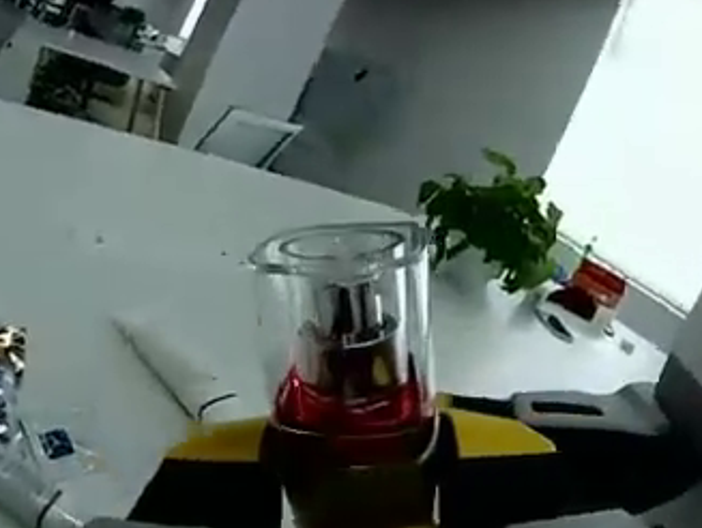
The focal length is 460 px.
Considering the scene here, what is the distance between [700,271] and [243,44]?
3.029 meters

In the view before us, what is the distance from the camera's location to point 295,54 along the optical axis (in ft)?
9.444

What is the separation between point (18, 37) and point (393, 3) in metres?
2.906

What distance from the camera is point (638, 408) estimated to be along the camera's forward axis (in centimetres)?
13.5

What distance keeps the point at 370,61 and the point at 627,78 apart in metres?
2.066

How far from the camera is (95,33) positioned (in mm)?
2798

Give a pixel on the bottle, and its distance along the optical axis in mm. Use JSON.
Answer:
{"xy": [346, 383], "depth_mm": 94}

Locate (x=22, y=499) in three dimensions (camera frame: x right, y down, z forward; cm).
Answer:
(-19.2, 14.7, 18.8)

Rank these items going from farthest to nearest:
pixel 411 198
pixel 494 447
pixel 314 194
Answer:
pixel 411 198 > pixel 314 194 > pixel 494 447

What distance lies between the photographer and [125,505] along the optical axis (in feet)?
0.838

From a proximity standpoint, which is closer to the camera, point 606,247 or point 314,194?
point 314,194

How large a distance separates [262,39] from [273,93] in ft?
1.321

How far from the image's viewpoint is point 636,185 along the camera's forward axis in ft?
6.983

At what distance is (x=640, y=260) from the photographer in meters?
2.105

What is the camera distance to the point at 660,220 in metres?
2.031

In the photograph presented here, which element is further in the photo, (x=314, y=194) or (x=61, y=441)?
(x=314, y=194)

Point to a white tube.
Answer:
(7, 464)

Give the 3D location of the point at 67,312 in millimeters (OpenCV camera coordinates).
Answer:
(-285, 57, 393)

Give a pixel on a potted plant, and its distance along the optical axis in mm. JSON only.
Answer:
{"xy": [496, 215], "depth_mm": 1000}

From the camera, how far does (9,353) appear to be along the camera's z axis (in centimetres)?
29.5
